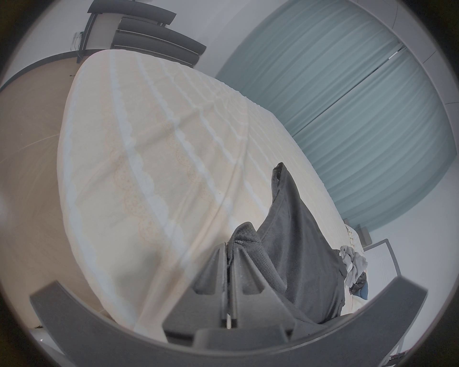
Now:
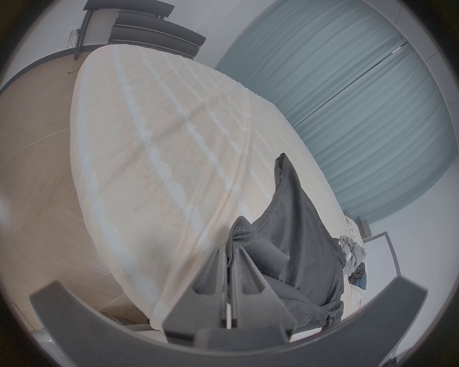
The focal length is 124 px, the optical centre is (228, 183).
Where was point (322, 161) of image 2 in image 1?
[322, 169]
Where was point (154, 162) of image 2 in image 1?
[135, 173]
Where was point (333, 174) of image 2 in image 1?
[333, 183]
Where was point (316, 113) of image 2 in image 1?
[315, 121]
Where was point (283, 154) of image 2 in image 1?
[281, 164]
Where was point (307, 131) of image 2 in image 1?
[306, 139]
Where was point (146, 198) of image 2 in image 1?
[124, 213]
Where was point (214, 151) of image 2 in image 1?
[204, 161]
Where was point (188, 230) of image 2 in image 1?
[169, 250]
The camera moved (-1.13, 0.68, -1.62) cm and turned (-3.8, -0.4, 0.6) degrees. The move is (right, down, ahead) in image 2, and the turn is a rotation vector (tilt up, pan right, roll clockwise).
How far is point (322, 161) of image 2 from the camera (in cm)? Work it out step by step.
Match in image 1: (322, 169)
Lens distortion: too large to triangulate
Depth ~ 126.7 cm
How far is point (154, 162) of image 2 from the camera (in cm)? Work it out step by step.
Match in image 1: (135, 173)
Lens distortion: too large to triangulate
Depth ~ 12.4 cm
